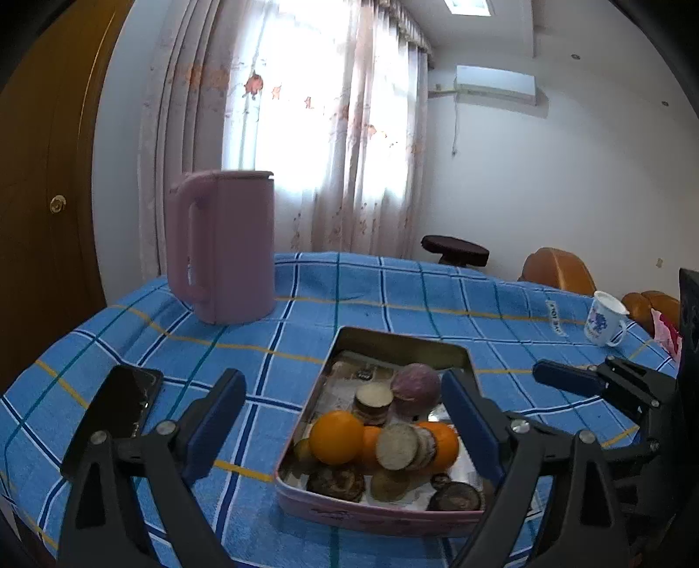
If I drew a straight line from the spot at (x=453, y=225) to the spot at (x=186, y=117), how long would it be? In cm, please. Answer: About 242 cm
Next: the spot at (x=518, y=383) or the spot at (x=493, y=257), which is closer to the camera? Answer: The spot at (x=518, y=383)
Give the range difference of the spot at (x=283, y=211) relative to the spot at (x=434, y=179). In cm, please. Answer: About -116 cm
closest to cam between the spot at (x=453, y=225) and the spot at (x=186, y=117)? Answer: The spot at (x=186, y=117)
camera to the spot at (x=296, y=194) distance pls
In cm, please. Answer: About 121 cm
